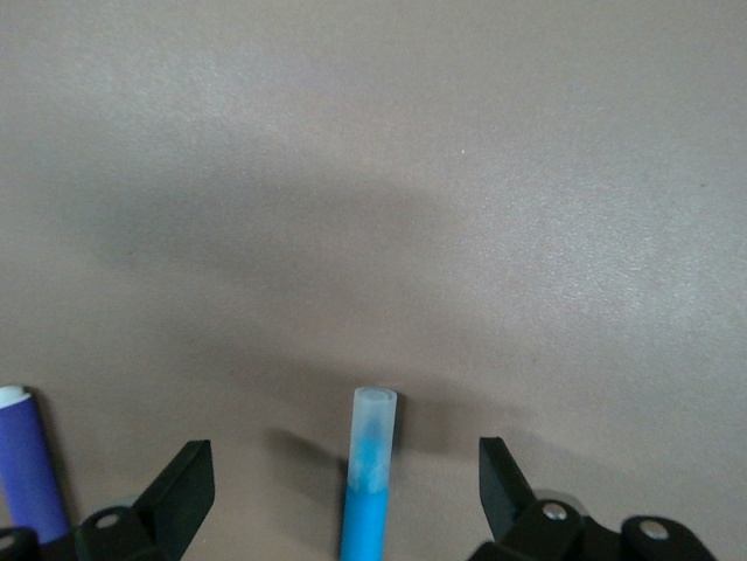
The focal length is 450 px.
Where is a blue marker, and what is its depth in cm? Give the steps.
Position in the image: (370, 504)
Endpoints: (348, 473), (388, 476)
Size in the image = sqrt((388 - 348)^2 + (476 - 473)^2) = 40 px
True size: about 1.5 cm
Distance from the camera = focal length * true size / size in the image = 450 * 1.5 / 40 = 16.9 cm
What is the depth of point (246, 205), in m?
0.161
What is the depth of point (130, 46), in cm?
15.7
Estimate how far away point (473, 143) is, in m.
0.152
